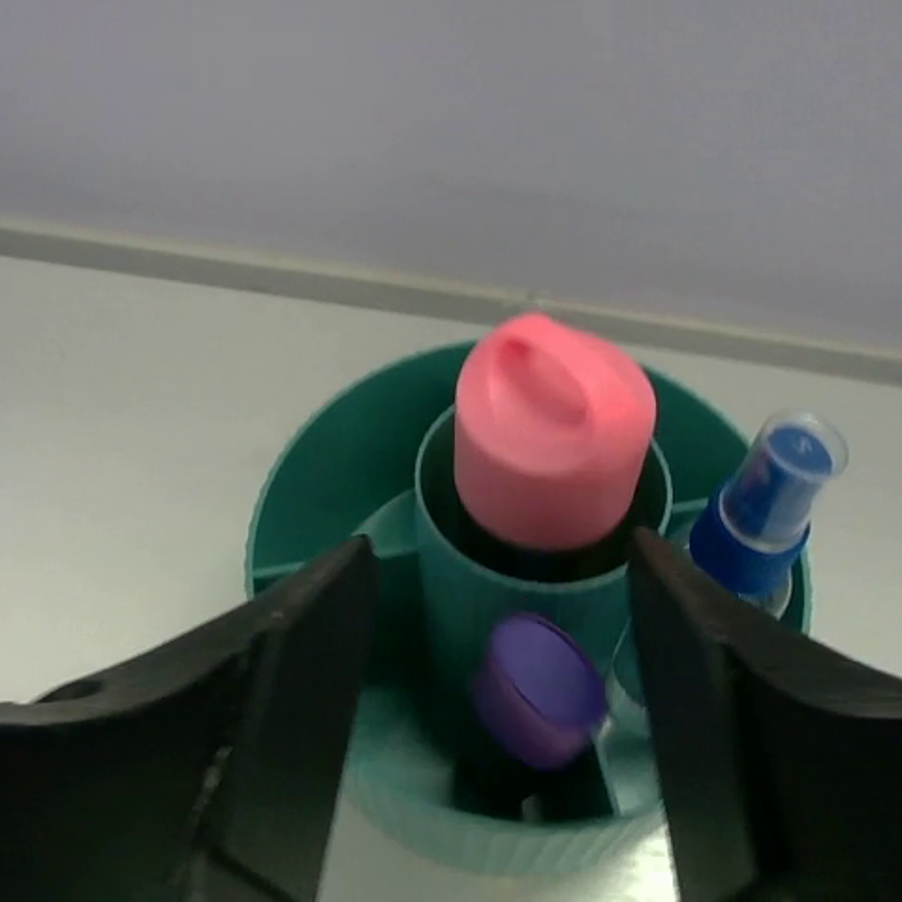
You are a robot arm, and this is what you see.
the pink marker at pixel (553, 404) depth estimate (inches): 5.9
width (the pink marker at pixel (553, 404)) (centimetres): 4.1
